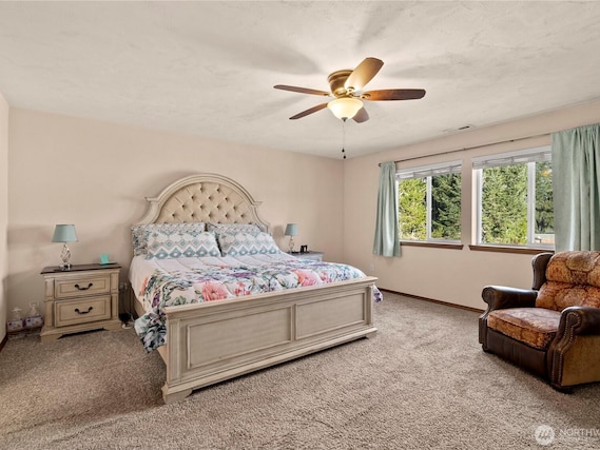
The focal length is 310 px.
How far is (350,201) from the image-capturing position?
19.8 ft

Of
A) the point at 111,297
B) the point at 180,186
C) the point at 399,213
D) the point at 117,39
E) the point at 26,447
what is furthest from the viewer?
the point at 399,213

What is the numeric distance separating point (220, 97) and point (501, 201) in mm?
3743

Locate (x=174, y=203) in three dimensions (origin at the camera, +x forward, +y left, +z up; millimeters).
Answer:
(4159, 1709, 287)

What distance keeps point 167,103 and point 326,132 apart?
2068mm

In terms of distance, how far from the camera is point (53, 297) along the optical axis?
3.11 metres

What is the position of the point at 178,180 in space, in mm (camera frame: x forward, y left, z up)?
(4183, 1661, 606)

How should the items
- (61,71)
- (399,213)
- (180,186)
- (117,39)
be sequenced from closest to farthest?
(117,39)
(61,71)
(180,186)
(399,213)

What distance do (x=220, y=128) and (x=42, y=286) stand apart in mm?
2794

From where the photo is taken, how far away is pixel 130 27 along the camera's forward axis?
1.96m

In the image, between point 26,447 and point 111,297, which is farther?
point 111,297

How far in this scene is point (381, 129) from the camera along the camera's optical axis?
163 inches

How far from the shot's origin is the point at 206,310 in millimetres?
2225

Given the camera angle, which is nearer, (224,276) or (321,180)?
(224,276)

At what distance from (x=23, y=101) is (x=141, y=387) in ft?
10.3

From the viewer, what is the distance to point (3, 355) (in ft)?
8.91

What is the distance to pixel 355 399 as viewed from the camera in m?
2.13

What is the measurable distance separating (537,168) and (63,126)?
5.68 metres

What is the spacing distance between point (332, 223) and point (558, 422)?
4.43 metres

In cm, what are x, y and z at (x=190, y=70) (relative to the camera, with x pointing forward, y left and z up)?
(252, 91, 128)

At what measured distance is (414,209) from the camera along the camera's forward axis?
5.13m

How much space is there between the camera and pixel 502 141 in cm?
393

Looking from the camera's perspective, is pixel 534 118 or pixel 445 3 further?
pixel 534 118
